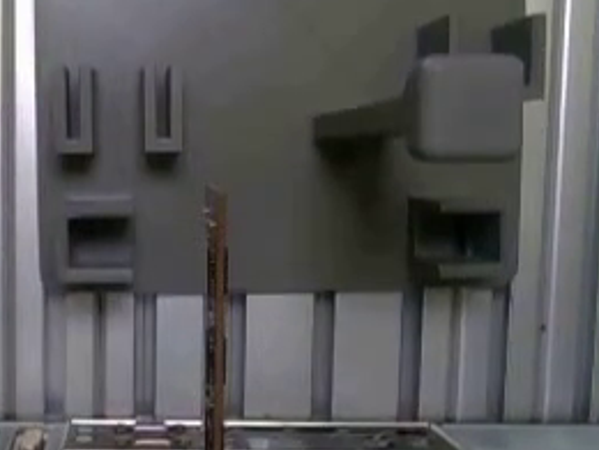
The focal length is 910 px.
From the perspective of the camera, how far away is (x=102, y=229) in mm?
363

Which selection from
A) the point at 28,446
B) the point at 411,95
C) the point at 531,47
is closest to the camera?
the point at 411,95

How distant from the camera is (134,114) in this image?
375 mm

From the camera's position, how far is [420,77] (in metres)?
0.261

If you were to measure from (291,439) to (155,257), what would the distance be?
94 millimetres

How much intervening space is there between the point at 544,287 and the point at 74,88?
223 mm

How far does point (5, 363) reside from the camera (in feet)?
1.243

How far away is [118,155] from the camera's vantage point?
0.375m

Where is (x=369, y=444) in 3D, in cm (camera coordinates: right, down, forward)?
(2.7, 8.9, 37.6)

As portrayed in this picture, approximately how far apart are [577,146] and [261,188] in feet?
0.463

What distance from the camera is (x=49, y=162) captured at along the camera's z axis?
371 millimetres

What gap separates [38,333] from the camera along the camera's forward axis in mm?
381

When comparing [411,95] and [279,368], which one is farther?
[279,368]

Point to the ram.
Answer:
(217, 372)

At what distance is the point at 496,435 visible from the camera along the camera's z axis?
415 millimetres

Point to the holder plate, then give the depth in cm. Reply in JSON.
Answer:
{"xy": [275, 5], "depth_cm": 38.5}

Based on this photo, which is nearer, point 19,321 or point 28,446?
point 28,446

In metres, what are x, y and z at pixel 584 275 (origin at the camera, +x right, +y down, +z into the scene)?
(0.123, 0.023, 0.429)

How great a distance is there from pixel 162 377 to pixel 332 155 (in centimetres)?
12.0
